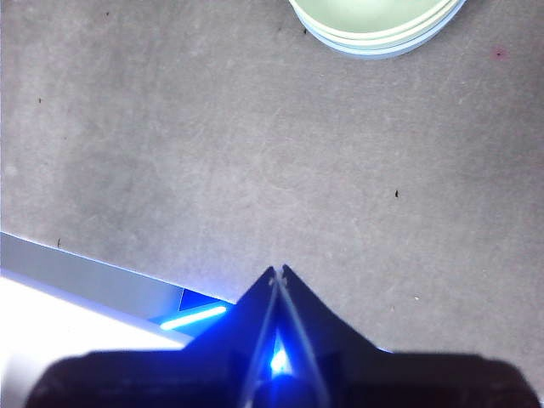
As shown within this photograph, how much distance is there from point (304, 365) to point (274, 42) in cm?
32.6

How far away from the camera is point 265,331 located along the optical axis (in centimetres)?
9.5

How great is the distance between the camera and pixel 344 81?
13.22 inches

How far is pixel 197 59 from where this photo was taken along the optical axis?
374mm

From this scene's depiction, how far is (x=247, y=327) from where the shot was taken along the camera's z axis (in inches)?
3.49

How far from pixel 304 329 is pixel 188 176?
1.006 feet

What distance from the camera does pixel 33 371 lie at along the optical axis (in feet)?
1.19

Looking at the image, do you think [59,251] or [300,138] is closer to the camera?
[300,138]

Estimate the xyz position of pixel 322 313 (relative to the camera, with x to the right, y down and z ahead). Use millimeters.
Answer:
(11, 28, 97)

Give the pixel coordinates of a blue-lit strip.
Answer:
(190, 319)

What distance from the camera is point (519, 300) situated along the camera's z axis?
0.972 ft

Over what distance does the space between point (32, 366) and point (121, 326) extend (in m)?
0.12

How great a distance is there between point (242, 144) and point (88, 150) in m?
0.17

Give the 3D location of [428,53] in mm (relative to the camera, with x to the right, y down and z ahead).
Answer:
(123, -123, 317)

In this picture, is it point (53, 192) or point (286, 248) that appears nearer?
point (286, 248)

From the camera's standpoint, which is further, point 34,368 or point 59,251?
point 59,251

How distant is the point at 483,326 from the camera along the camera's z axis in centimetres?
30.3

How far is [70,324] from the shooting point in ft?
1.13
